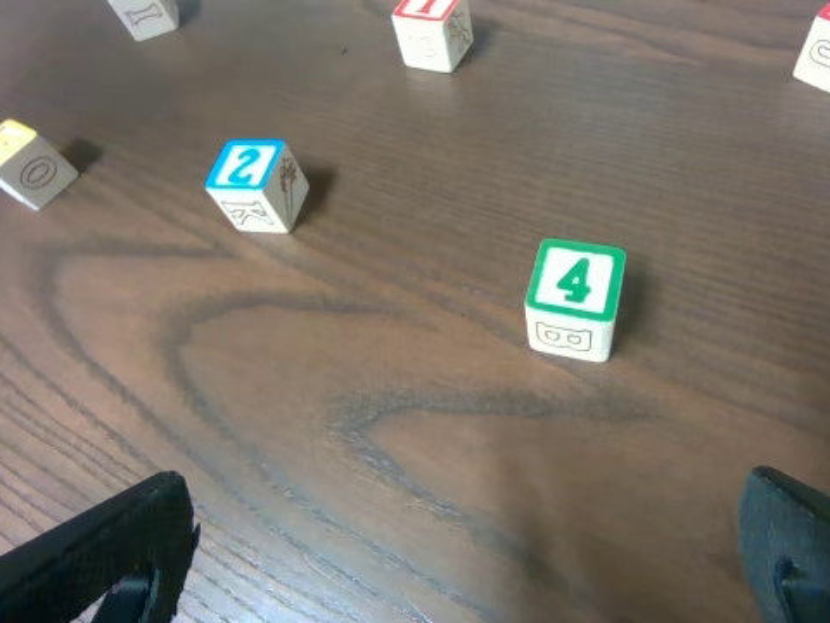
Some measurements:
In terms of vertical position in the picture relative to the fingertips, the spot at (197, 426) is further up.
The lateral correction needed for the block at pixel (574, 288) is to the right.
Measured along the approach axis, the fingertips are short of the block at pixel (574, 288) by 10.1 centimetres.
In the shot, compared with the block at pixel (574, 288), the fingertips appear lower.
